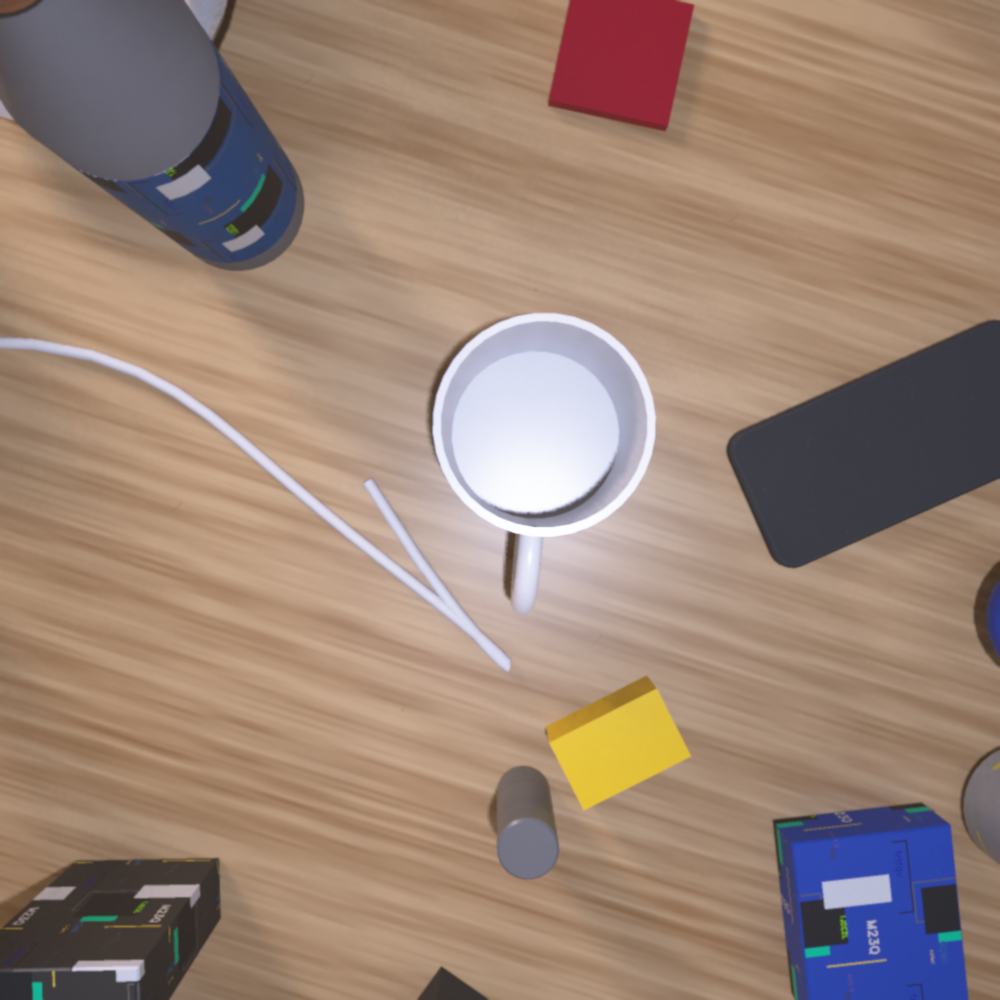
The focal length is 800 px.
In three-dimensional space, how far apart are the block near (616, 742) and the box near (871, 905) (cm)? Round it. My estimate is 14 centimeters.
What's the camera's distance to the box near (871, 905) (cm)? Round it. Looks like 37 centimeters.
Measure the cylinder near (526, 824) to the spot at (593, 775), straight line. (in cm) Round it. 5 centimeters
Camera distance of the cylinder near (526, 824) (cm)? Round it. It's 33 centimeters away.
Please compute the straight-line distance between the spot at (881, 866) and the spot at (446, 611). (in cm) Round it. About 23 centimeters, straight-line.
